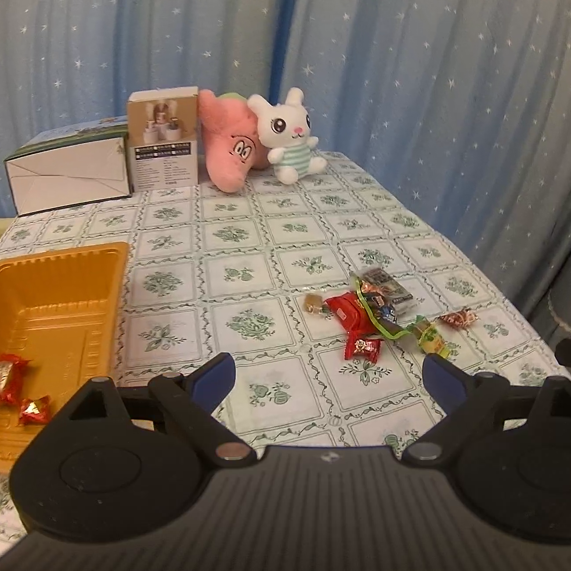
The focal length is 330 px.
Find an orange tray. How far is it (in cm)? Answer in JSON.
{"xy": [51, 304], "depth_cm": 30.7}
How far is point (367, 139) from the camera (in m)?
0.89
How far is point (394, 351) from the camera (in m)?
0.36
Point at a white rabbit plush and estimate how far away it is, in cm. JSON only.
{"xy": [285, 124], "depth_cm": 56.6}
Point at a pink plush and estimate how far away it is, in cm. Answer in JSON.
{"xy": [229, 124], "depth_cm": 56.2}
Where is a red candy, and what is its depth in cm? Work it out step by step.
Pixel: (355, 348)
Opposite edges: (345, 345), (379, 350)
Size in pixels = sqrt((379 - 345)^2 + (350 - 345)^2) = 34 px
Physical size: about 3.6 cm
Distance from the camera = focal length * physical size / size in pixels = 330 * 3.6 / 34 = 34.9 cm
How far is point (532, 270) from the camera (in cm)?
118.3
